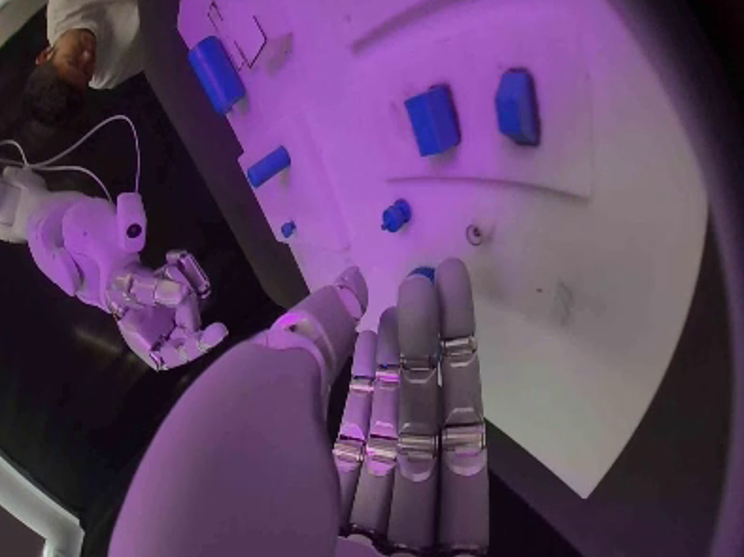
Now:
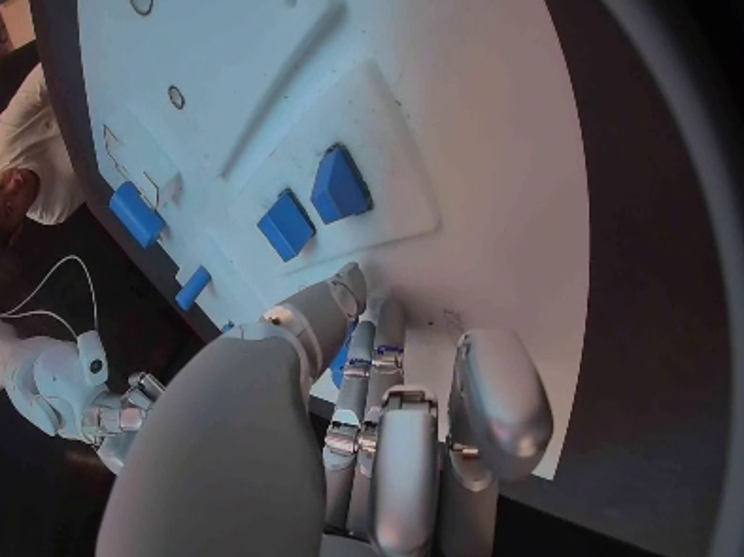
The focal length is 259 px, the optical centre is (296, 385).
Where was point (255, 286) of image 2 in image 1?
[343, 185]
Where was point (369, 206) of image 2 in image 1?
[534, 142]
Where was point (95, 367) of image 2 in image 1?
[132, 231]
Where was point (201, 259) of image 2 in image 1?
[283, 139]
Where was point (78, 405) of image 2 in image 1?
[106, 267]
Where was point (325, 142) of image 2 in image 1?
[512, 59]
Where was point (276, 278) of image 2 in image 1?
[377, 182]
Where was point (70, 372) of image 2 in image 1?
[104, 231]
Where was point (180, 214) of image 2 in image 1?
[271, 84]
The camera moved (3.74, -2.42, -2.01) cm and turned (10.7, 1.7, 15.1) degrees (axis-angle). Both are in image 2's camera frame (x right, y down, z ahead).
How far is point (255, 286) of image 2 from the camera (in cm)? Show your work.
In image 1: (343, 185)
Lens distortion: too large to triangulate
Estimated depth: about 21.7 cm
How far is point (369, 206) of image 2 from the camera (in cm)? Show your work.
In image 1: (534, 142)
Lens distortion: too large to triangulate
Estimated depth: about 8.9 cm
